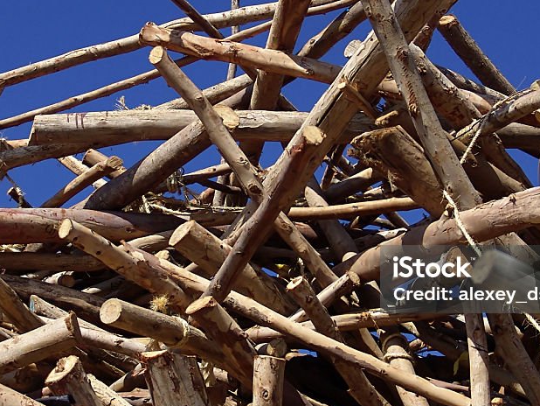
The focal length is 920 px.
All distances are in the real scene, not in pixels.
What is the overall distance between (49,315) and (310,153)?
1.66 meters

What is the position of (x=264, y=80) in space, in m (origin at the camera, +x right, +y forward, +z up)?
(-0.03, 4.95, 0.66)

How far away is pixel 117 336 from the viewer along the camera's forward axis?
4021 mm

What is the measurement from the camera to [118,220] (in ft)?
16.0

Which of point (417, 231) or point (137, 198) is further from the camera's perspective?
point (137, 198)

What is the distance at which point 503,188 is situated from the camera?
451 cm

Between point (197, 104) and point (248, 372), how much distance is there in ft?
3.81

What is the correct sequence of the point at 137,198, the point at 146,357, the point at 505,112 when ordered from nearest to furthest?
1. the point at 146,357
2. the point at 505,112
3. the point at 137,198

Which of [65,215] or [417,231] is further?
[65,215]

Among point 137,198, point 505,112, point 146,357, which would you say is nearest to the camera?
point 146,357

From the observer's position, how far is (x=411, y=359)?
177 inches

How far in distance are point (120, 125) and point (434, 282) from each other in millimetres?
1879

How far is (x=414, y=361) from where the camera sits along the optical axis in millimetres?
4674

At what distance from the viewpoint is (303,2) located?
4.48 meters

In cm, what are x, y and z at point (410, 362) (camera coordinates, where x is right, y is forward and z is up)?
(66, 435, -75)

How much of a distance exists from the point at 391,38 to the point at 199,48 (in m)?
1.18

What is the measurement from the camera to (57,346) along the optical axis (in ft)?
12.1

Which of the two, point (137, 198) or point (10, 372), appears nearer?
point (10, 372)

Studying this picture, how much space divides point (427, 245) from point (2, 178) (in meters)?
2.62

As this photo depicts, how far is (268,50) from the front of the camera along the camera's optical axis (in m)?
4.61

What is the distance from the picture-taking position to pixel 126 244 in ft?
13.2

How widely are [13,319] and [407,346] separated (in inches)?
74.2

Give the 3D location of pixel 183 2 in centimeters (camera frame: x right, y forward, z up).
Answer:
(-46, 491, 107)
